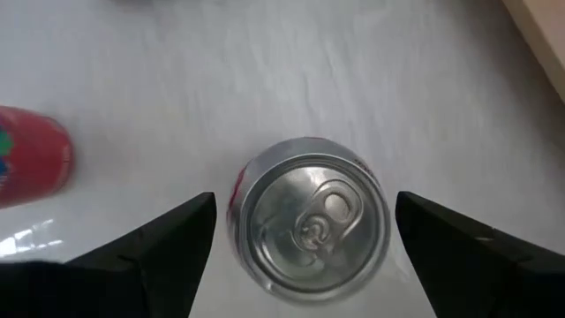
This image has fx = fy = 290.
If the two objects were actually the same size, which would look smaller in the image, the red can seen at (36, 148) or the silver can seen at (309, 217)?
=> the red can
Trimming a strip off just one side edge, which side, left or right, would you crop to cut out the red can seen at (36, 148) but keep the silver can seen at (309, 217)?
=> left
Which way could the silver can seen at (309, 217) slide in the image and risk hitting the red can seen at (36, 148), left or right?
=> left
